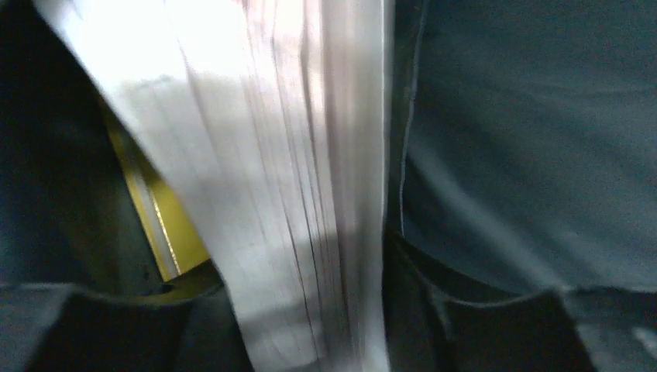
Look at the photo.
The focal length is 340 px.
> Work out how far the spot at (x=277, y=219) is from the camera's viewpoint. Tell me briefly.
Looks like 101 mm.
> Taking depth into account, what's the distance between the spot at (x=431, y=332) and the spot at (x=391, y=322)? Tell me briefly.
Straight line: 43 mm.
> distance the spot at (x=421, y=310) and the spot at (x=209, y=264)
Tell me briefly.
58 mm or so.
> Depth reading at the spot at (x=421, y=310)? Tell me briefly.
Depth: 74 mm.
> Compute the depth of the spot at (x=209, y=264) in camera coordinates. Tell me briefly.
Close to 94 mm.
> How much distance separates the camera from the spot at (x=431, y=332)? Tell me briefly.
Approximately 68 mm.
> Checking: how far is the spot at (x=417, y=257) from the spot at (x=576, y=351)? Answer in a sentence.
I get 63 mm.
